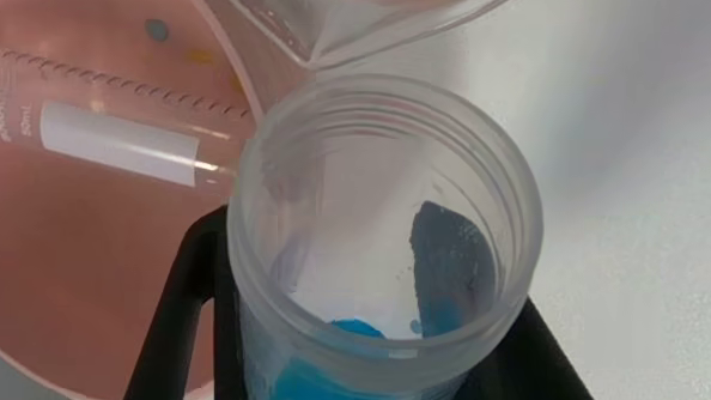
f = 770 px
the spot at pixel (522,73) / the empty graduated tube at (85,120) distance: 12.6 cm
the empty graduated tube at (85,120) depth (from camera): 22.2 cm
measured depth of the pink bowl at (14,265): 25.6 cm
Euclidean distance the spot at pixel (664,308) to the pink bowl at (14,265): 20.9 cm
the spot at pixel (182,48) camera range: 25.3 cm
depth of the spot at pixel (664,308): 23.3 cm
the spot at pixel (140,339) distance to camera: 24.8 cm
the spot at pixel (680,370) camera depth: 23.8 cm
